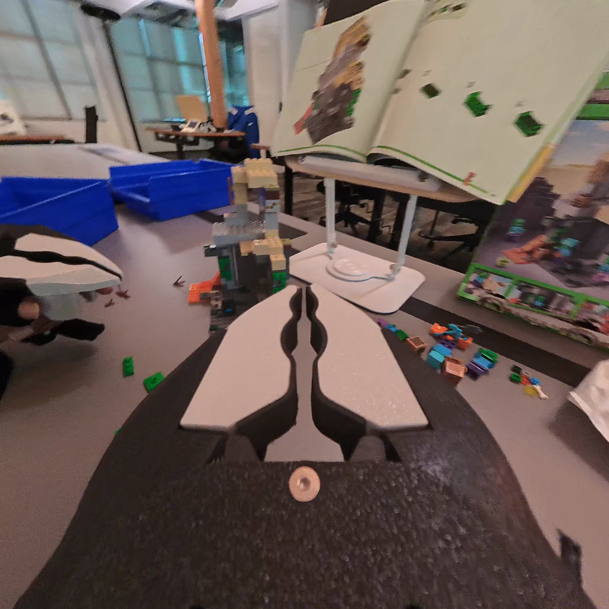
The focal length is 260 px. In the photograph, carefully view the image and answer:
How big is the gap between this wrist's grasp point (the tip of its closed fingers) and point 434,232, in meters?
3.047

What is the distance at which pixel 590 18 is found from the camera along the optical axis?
0.715ft

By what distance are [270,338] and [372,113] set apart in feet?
1.167

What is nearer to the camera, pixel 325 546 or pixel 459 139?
pixel 325 546

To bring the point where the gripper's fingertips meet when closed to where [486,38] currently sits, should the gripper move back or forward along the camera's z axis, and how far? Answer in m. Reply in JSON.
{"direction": "forward", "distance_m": 0.101}

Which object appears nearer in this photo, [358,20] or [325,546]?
[325,546]

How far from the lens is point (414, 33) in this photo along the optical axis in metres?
0.299

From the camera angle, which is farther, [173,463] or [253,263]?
[253,263]

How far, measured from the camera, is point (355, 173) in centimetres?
34.3

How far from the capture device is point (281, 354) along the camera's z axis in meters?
0.084

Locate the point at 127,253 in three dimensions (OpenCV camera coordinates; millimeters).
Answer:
(-339, -97, 490)

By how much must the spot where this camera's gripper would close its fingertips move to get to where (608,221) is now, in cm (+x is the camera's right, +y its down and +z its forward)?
(32.8, -8.2, 13.2)

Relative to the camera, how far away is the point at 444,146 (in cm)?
26.0

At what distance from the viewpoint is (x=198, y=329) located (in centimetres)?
32.1

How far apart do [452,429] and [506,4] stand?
38.8cm

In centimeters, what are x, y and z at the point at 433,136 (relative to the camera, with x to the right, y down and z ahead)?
(13.3, -17.3, 26.3)

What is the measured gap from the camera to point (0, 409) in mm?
227

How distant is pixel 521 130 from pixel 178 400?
1.145ft

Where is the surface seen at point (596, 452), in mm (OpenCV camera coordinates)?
(244, 123, 213)

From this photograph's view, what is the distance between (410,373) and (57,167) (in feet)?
4.388

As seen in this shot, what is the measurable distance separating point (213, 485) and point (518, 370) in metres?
0.344

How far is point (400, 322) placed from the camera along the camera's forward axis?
347 mm

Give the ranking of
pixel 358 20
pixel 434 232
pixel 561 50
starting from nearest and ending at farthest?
pixel 561 50 → pixel 358 20 → pixel 434 232

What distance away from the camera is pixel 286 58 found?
419.8 centimetres

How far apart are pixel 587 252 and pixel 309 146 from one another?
36.8cm

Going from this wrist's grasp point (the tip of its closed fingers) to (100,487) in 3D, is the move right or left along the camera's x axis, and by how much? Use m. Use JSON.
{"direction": "left", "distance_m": 0.042}

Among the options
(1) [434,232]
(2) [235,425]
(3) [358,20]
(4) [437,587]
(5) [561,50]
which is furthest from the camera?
(1) [434,232]
